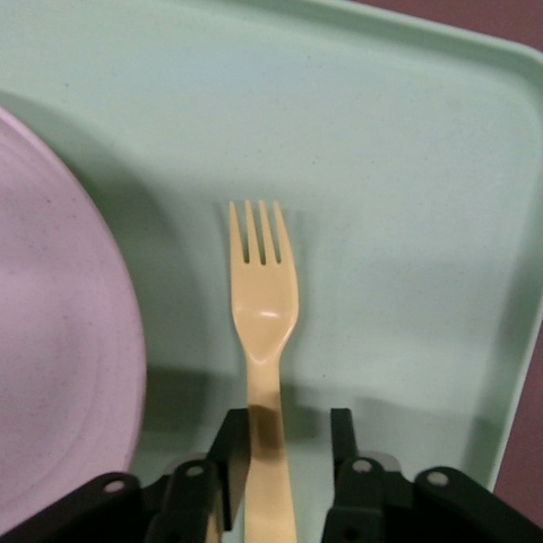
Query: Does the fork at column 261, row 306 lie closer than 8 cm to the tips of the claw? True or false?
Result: True.
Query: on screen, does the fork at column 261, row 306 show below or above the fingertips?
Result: Above.
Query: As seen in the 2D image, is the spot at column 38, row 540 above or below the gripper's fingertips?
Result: Below.
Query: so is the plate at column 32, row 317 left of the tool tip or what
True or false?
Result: True.
